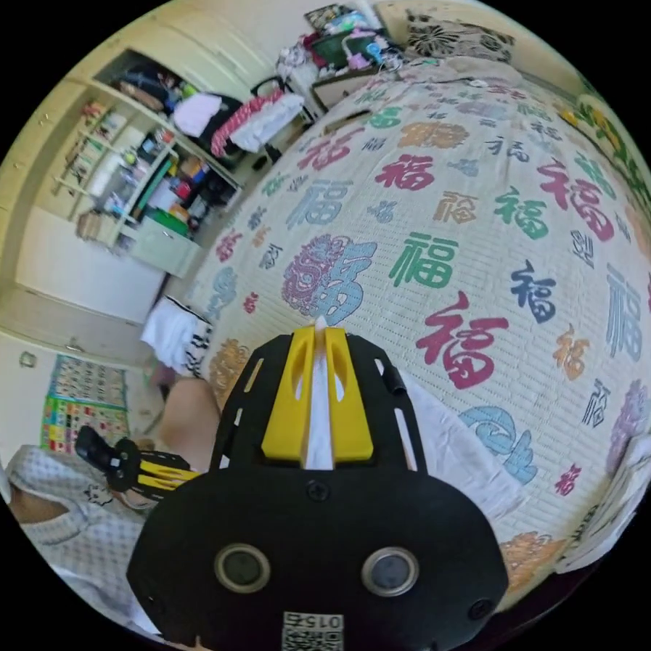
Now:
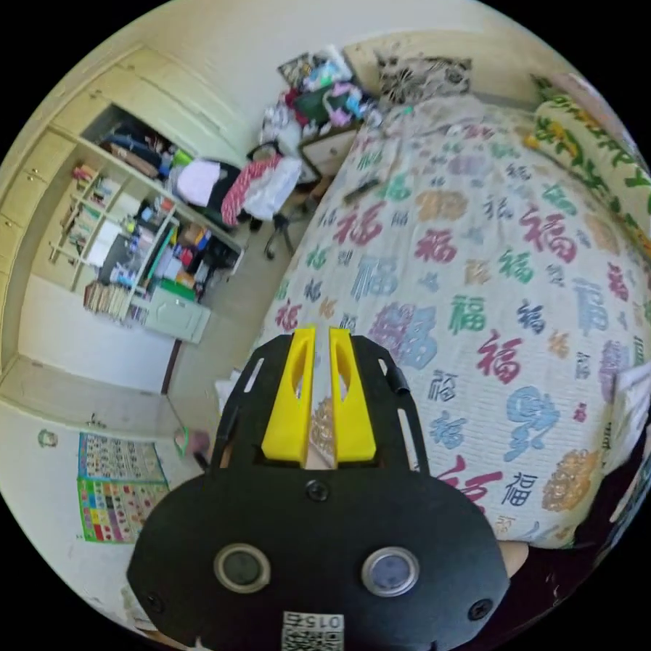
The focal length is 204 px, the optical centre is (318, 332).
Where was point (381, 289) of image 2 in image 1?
[319, 217]
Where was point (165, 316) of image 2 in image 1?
[152, 246]
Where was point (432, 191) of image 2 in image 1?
[427, 122]
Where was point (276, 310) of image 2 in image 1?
[220, 239]
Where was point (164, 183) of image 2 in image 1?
[168, 116]
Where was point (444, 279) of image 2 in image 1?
[403, 210]
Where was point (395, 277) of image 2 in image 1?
[340, 204]
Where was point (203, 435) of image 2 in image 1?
[169, 369]
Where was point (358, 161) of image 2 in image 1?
[359, 96]
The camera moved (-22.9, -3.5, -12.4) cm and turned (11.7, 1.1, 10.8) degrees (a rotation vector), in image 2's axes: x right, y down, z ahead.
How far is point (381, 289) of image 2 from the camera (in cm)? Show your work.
Match in image 1: (319, 217)
Lens distortion: too large to triangulate
Estimated depth ≈ 57.3 cm
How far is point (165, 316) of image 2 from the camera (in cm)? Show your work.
Match in image 1: (152, 246)
Lens distortion: too large to triangulate
Estimated depth ≈ 166.9 cm
